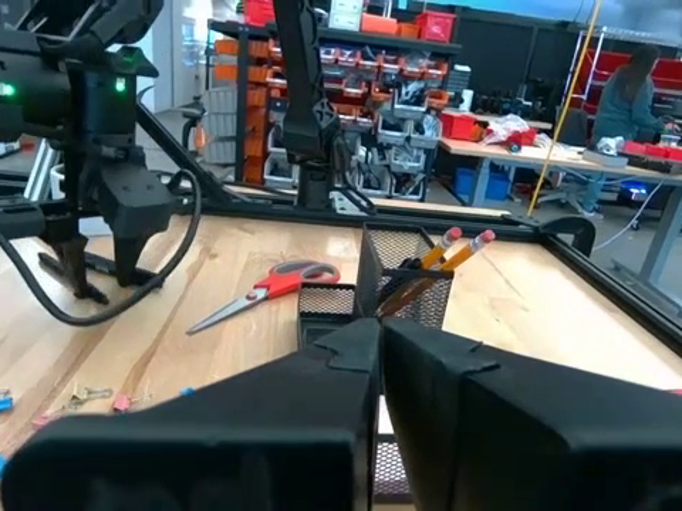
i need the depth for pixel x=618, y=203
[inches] Roughly 142.2 in.
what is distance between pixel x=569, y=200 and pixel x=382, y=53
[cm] Roughly 209.2 cm.
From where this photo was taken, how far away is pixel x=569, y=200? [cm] Roughly 345.6 cm.
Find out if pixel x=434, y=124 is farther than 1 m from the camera Yes.
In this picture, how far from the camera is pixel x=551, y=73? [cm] Roughly 370.8 cm.
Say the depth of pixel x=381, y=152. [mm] Roughly 2242 mm.
